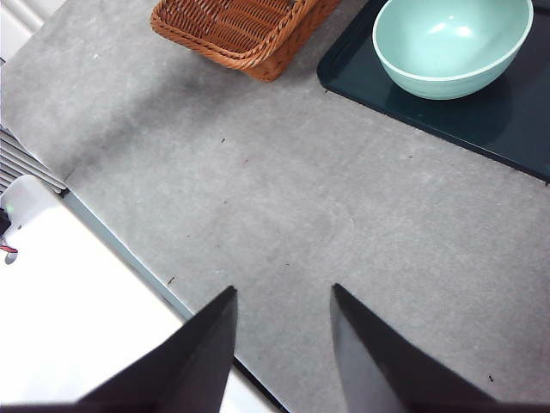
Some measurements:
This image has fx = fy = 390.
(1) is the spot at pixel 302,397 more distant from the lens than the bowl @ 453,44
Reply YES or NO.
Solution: NO
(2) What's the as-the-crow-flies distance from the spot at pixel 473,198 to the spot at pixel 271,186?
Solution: ~178 millimeters
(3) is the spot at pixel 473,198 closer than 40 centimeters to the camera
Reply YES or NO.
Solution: YES
